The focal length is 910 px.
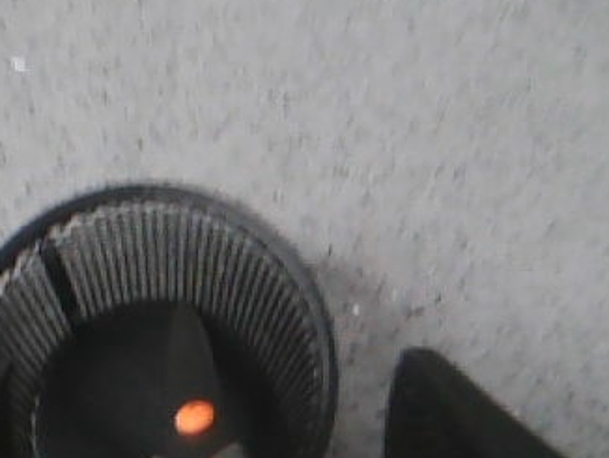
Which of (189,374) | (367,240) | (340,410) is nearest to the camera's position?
(189,374)

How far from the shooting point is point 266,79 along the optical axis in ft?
1.111

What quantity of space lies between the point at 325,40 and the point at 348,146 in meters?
0.045

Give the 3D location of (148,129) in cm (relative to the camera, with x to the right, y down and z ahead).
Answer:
(-5.6, -3.6, 32.5)

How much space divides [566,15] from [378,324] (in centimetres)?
14.7

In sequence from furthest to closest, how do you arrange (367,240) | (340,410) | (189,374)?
1. (367,240)
2. (340,410)
3. (189,374)

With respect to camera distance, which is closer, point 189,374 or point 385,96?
point 189,374

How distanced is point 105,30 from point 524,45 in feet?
0.523

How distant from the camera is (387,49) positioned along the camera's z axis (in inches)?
13.77

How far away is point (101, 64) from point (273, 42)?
66 millimetres

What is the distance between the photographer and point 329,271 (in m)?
0.317

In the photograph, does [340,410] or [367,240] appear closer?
[340,410]

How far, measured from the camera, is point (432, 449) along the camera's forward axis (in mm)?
101

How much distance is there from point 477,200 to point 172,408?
7.25 inches

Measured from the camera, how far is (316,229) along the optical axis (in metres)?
0.321

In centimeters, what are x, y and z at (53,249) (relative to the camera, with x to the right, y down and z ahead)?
(-6.0, 0.5, 21.4)

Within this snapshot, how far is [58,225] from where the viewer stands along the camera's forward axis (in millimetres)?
215

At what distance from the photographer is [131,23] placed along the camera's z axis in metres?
0.339

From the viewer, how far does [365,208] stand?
0.326 m

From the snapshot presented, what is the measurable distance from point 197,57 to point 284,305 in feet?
0.496

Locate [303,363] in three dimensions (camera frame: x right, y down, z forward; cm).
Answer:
(0.0, 3.1, 21.3)

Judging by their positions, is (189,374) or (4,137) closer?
(189,374)

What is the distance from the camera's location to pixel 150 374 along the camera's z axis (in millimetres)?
237
